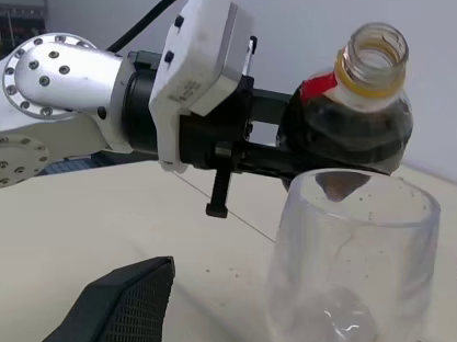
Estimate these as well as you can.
> Can I get the width of the bottle at pixel <347, 114>?
approx. 5.2 centimeters
